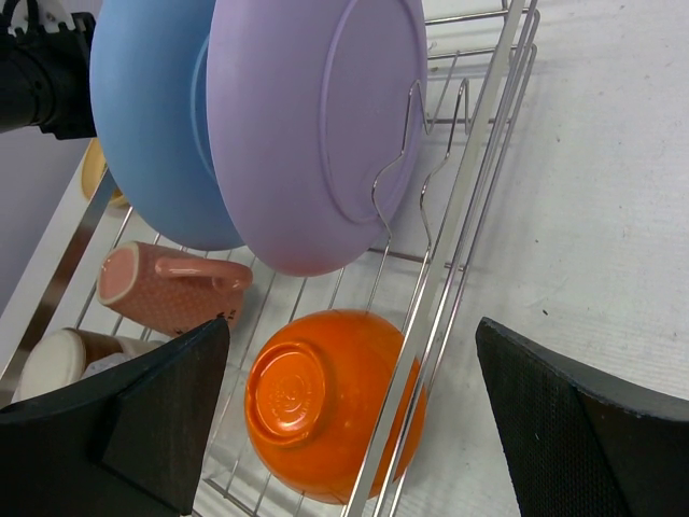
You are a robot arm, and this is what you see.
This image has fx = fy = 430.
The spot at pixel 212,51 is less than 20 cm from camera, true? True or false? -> True
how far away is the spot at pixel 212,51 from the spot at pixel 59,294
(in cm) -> About 29.4 cm
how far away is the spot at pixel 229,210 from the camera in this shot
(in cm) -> About 18.0 cm
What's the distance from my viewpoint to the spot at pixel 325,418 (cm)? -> About 21.1 cm
